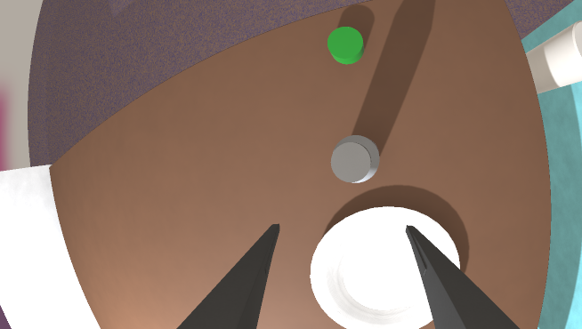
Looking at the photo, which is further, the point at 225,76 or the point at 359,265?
the point at 225,76

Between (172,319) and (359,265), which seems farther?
(172,319)

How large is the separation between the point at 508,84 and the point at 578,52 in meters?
0.15

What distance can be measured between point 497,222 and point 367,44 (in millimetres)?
294

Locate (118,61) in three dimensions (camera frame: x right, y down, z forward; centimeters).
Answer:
(-128.5, -76.1, 152.9)

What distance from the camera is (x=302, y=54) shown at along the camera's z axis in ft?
1.08

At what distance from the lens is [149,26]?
1.41 m

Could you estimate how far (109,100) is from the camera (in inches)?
62.20

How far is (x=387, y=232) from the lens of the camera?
0.31 m

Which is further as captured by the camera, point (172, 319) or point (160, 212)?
point (172, 319)

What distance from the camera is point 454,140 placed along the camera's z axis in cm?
27.5

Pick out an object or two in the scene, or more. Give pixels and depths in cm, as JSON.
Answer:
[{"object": "cylinder", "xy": [345, 44], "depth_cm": 28.8}, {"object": "plate", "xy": [375, 271], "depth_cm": 31.7}, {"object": "bottle", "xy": [355, 159], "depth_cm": 18.6}]

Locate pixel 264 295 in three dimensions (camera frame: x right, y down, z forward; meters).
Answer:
(-0.046, 0.212, 0.383)

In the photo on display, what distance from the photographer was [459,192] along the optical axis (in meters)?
0.28

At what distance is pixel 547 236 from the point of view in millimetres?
229

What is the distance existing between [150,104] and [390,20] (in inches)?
16.65

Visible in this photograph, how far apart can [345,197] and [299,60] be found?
0.635 feet

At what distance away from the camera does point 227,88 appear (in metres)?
0.37
